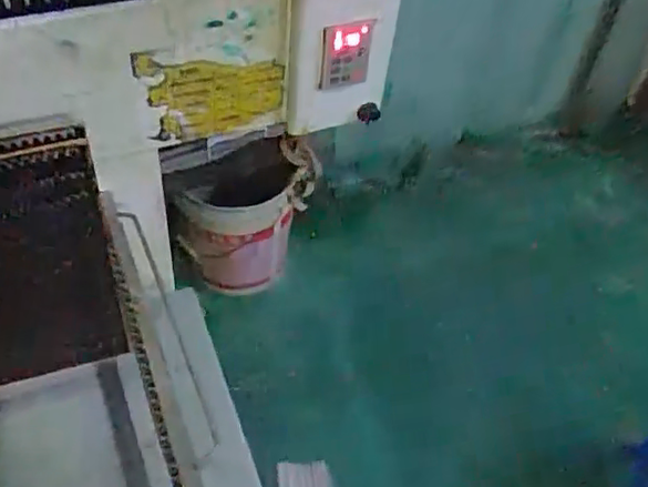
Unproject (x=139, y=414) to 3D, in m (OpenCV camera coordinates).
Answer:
(-0.241, 0.222, 0.879)

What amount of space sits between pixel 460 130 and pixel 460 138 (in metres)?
0.017

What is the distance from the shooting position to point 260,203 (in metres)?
1.319

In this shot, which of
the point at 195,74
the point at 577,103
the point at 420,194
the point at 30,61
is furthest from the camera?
the point at 420,194

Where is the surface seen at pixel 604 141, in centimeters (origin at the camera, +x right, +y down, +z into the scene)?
(57.1, -20.9, 142.2)

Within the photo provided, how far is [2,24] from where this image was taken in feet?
2.016

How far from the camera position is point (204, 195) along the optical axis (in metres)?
1.307

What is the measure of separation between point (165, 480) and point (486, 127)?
1.032 meters

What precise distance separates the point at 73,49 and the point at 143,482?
1.694 ft

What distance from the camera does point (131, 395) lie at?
891 millimetres

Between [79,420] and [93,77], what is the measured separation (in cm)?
45.6

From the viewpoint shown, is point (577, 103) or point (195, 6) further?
point (577, 103)

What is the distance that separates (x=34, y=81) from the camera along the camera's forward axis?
2.216 feet

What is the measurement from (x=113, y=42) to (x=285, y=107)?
0.700 ft

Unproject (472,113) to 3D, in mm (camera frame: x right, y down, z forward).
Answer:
(331, -291, 1542)

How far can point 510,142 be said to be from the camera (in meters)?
1.468

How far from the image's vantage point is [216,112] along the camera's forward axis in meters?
0.775

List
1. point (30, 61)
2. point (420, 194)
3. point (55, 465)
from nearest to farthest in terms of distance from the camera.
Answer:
1. point (30, 61)
2. point (55, 465)
3. point (420, 194)

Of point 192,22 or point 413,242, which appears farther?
point 413,242

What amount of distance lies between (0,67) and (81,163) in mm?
123

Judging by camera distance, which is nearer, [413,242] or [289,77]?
[289,77]

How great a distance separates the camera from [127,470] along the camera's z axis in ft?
2.769

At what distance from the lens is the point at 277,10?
70.7 centimetres
